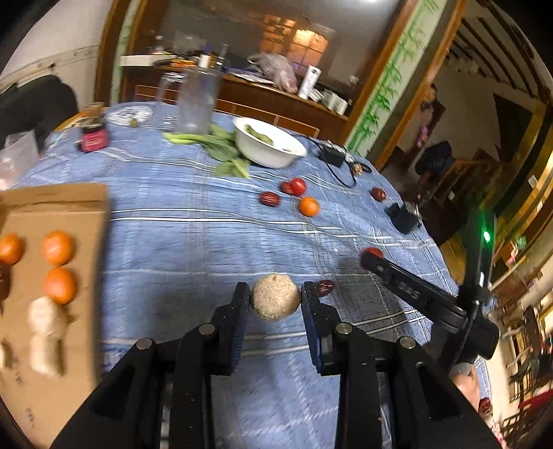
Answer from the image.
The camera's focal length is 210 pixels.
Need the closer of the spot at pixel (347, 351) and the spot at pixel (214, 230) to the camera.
spot at pixel (347, 351)

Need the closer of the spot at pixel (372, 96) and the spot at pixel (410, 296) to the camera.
spot at pixel (410, 296)

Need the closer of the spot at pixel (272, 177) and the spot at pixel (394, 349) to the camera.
spot at pixel (394, 349)

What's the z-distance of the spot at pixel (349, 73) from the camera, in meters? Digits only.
0.812

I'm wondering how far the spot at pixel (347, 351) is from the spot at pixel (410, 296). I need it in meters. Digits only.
0.108

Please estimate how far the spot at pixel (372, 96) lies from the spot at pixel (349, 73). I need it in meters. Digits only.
0.171

